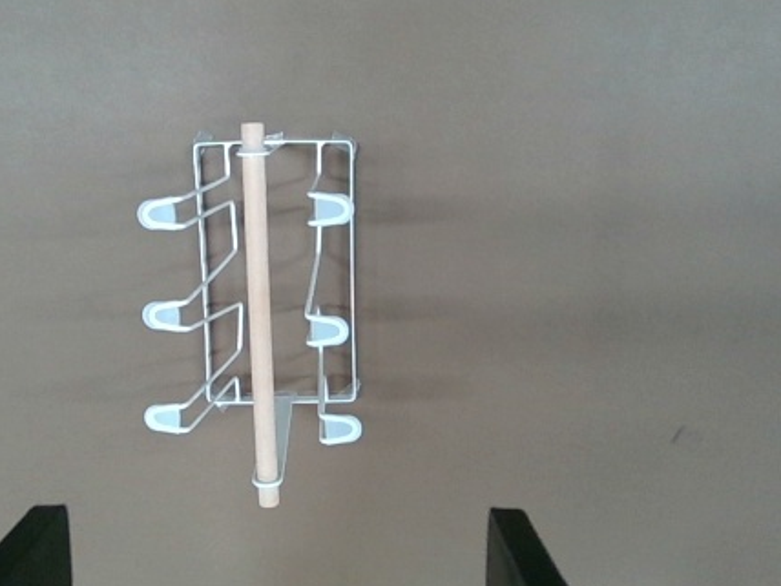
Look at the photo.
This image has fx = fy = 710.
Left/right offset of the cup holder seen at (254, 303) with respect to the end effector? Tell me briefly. Something like 3.3 centimeters left.
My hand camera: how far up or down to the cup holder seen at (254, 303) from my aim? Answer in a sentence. Nudge it 2.5 centimeters up.
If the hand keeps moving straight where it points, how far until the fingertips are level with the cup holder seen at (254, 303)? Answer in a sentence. The cup holder seen at (254, 303) is 27.8 centimeters ahead.
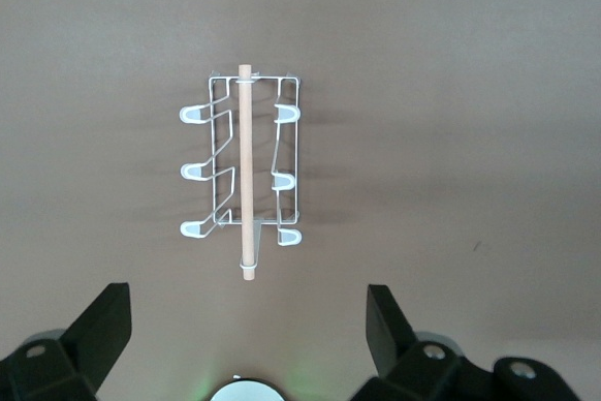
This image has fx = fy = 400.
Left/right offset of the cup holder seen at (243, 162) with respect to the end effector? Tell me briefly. Something like 2.4 centimeters left.
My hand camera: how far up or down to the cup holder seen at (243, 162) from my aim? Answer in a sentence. Nudge it 3.1 centimeters up.
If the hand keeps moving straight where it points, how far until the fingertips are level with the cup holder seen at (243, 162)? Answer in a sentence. The cup holder seen at (243, 162) is 28.6 centimeters ahead.
